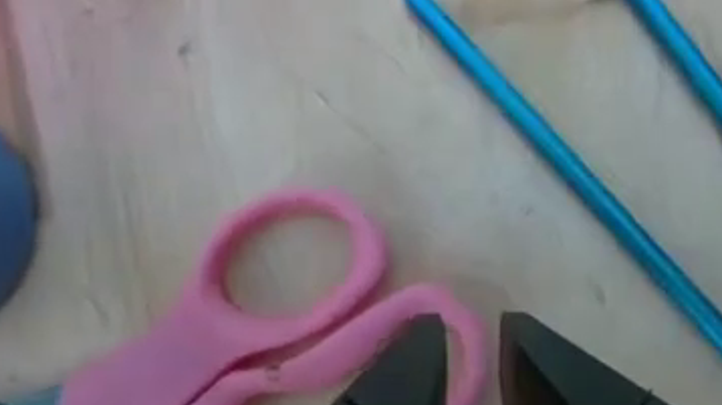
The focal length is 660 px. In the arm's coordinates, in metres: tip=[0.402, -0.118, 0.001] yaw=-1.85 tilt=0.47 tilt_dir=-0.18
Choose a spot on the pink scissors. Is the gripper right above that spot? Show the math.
Pink scissors: pixel (249, 349)
Going straight down, the gripper lands at: (473, 334)
Error right in the image ~ -0.041 m
Error up in the image ~ -0.002 m
Image right, in the arm's axes = (cos(yaw), sin(yaw)) = (cos(-1.85), sin(-1.85)) = (-0.276, -0.961)
Image up, in the arm's axes = (-sin(yaw), cos(yaw)) = (0.961, -0.276)
Move = error right * image right + error up * image up = -0.041 * (-0.276, -0.961) + (-0.002) * (0.961, -0.276) = (0.009, 0.040) m
Target = tip + move = (0.402, -0.118) + (0.009, 0.040) = (0.411, -0.078) m
Length of the move = sqrt(0.009**2 + 0.040**2) = 0.041 m
Lined up (within 0.02 m)? 0.041 >= 0.02, so no
